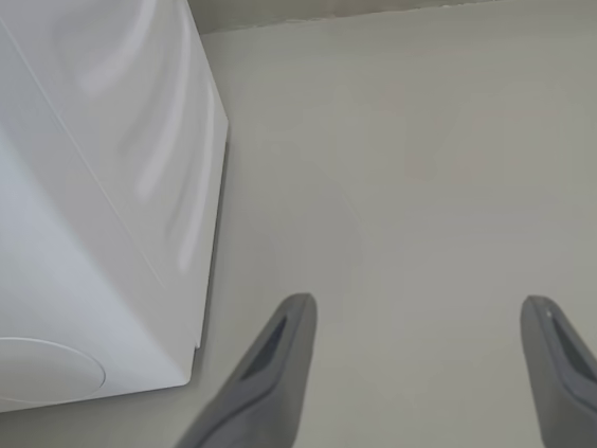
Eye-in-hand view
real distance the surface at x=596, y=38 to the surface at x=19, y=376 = 33 inches
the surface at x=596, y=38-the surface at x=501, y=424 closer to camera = The surface at x=501, y=424
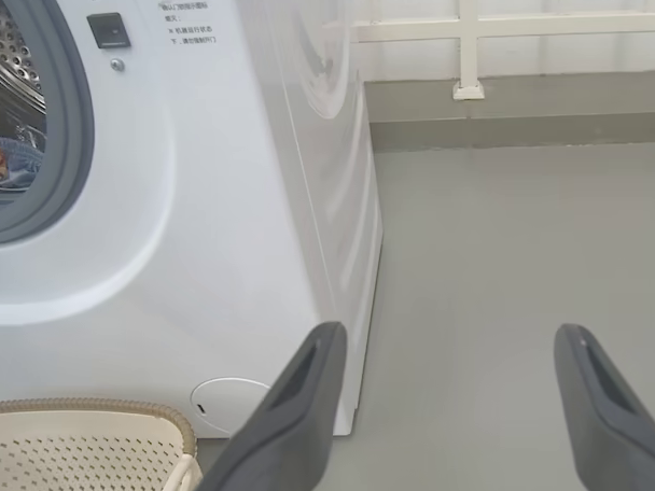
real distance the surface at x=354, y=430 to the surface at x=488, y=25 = 32 inches
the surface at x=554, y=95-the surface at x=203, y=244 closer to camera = The surface at x=203, y=244
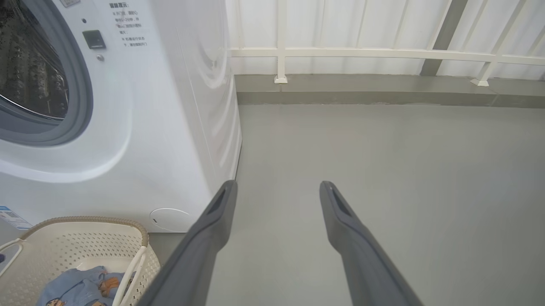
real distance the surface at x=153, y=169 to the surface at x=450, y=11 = 53 inches
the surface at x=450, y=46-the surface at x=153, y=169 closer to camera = The surface at x=153, y=169
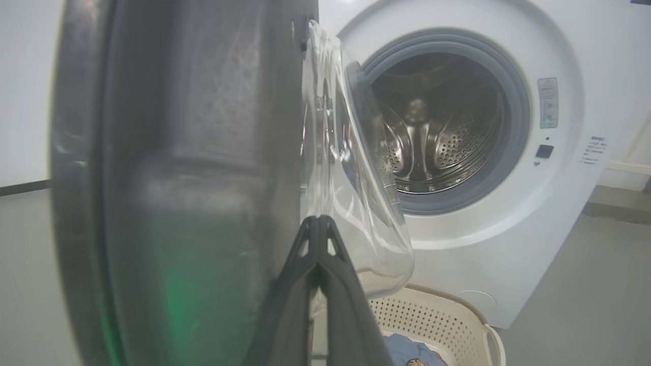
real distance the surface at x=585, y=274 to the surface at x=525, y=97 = 29 inches
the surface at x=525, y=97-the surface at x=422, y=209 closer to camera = The surface at x=525, y=97
